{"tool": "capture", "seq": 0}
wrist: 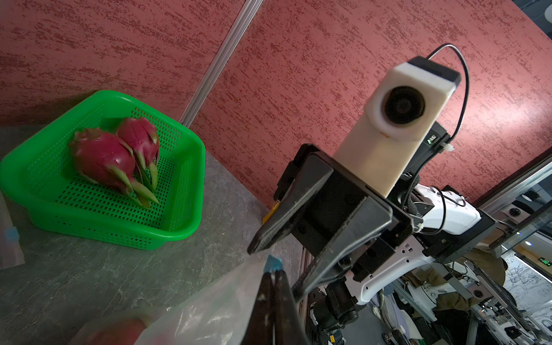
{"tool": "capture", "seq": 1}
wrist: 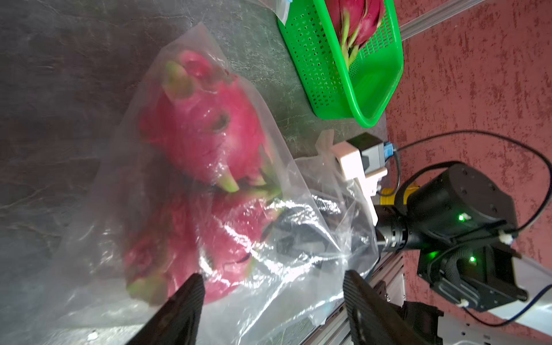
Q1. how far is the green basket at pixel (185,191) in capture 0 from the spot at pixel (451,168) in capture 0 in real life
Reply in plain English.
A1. The distance of the spot at pixel (451,168) in capture 0 from the green basket at pixel (185,191) in capture 0 is about 852 millimetres.

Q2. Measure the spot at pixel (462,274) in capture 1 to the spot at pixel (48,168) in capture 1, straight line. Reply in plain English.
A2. Going straight from the spot at pixel (462,274) in capture 1 to the spot at pixel (48,168) in capture 1 covers 407 millimetres.

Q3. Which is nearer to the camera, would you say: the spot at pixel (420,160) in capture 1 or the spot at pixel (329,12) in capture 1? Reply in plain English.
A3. Of the spot at pixel (329,12) in capture 1 and the spot at pixel (420,160) in capture 1, the one nearer the lens is the spot at pixel (329,12) in capture 1.

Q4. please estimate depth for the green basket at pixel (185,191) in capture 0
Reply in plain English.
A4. Measured from the camera, the green basket at pixel (185,191) in capture 0 is 479 millimetres away.

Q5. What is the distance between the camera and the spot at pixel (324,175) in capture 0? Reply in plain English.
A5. In camera coordinates, the spot at pixel (324,175) in capture 0 has a depth of 136 millimetres.

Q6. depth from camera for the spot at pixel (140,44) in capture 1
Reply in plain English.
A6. The estimated depth of the spot at pixel (140,44) in capture 1 from the camera is 189 millimetres.

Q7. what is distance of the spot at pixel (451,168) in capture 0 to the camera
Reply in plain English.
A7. In camera coordinates, the spot at pixel (451,168) in capture 0 has a depth of 666 millimetres.

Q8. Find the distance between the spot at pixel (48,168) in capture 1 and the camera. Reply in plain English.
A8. From where the picture was taken, the spot at pixel (48,168) in capture 1 is about 144 millimetres away.

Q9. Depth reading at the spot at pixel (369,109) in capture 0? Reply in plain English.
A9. The distance between the camera and the spot at pixel (369,109) in capture 0 comes out to 114 millimetres.

